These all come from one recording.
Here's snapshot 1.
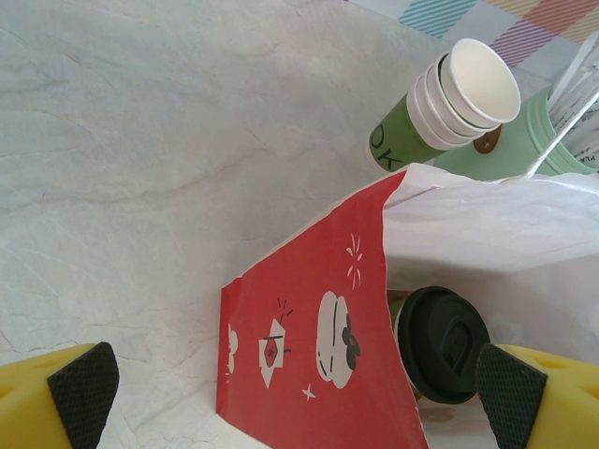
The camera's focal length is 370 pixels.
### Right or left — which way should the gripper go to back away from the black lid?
left

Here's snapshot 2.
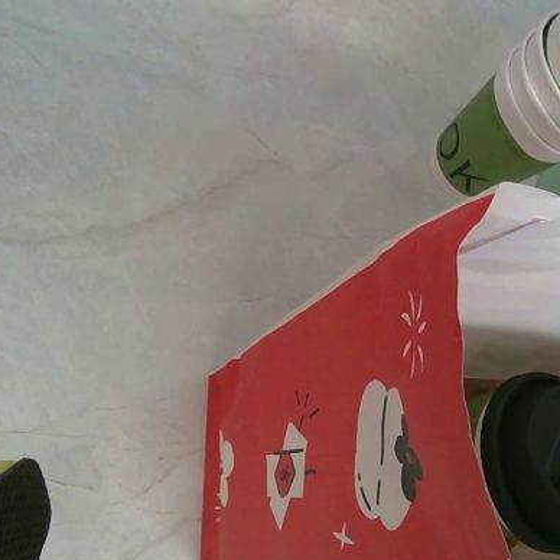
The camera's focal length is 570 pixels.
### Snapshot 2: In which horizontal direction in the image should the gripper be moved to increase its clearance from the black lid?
left

